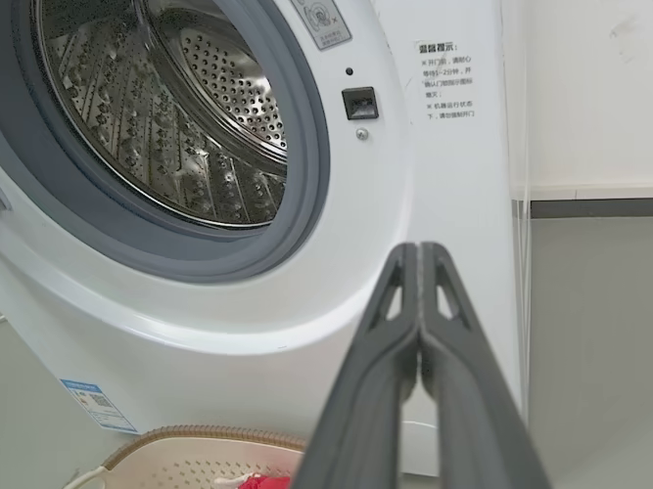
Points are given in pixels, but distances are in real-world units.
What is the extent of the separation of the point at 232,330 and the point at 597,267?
634 millimetres

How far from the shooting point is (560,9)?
717 mm

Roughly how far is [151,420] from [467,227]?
0.553 m

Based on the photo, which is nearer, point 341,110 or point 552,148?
point 341,110

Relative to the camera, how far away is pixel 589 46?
728mm

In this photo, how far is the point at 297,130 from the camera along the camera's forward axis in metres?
0.355

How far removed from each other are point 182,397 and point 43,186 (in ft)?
0.948

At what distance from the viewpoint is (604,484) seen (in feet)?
1.671

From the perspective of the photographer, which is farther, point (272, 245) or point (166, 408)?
point (166, 408)

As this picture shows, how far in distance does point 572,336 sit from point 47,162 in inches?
27.87

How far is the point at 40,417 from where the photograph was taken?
0.894m

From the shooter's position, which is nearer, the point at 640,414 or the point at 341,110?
the point at 341,110

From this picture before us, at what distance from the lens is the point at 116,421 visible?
741 millimetres

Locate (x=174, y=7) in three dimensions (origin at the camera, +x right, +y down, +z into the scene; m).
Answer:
(-0.225, -0.356, 0.750)

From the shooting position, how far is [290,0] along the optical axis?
0.999 ft

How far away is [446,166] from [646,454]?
47.4cm

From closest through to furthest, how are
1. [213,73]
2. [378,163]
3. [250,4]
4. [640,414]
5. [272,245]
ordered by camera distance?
[250,4]
[378,163]
[272,245]
[640,414]
[213,73]

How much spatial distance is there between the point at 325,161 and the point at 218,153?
0.465 m

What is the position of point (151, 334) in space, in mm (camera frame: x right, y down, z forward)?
(-188, 98, 567)

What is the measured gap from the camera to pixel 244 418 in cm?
61.1

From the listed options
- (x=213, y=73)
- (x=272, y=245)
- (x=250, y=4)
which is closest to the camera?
(x=250, y=4)

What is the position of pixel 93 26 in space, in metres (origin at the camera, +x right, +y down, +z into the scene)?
(-0.301, -0.285, 0.668)

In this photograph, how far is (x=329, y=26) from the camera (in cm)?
30.5
